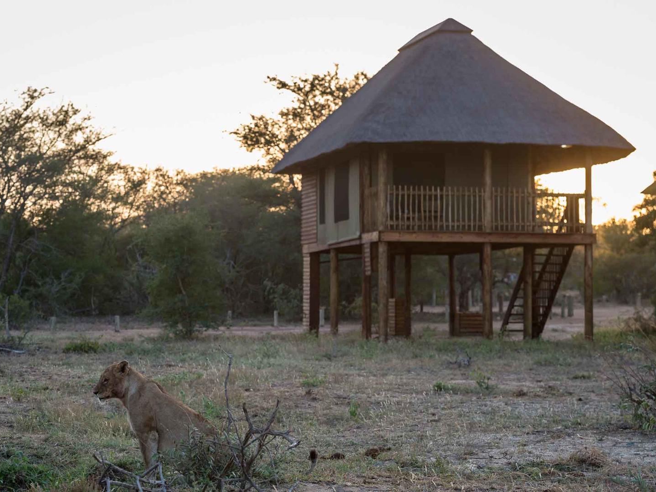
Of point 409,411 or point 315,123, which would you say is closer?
point 409,411

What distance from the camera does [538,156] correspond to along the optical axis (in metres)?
24.6

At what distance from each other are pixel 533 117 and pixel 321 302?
16769 mm

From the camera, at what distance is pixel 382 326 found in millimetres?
21154

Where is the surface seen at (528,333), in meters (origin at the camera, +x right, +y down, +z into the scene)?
(5.11, 2.23, 23.75)

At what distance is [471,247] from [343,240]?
3.60 m

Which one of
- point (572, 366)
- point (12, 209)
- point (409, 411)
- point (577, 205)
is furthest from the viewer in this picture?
point (12, 209)

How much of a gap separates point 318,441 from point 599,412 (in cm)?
398

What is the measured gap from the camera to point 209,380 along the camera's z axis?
13.7 meters

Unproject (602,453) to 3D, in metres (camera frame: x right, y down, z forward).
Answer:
(2.44, 1.85, 8.29)

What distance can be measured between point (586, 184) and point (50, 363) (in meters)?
13.2

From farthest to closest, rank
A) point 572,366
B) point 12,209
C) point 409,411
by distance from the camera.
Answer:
point 12,209 → point 572,366 → point 409,411

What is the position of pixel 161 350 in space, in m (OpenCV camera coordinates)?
(-3.61, 2.26, 20.04)

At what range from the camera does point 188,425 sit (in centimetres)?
646

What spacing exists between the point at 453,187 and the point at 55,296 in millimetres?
18787

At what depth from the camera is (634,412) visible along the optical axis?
10095mm

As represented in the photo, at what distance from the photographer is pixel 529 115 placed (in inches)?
865

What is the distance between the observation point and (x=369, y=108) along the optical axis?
70.2ft

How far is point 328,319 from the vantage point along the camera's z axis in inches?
1454

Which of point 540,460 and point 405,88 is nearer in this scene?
point 540,460

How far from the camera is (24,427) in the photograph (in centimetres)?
953

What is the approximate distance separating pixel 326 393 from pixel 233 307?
95.7 ft

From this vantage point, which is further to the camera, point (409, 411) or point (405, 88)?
point (405, 88)
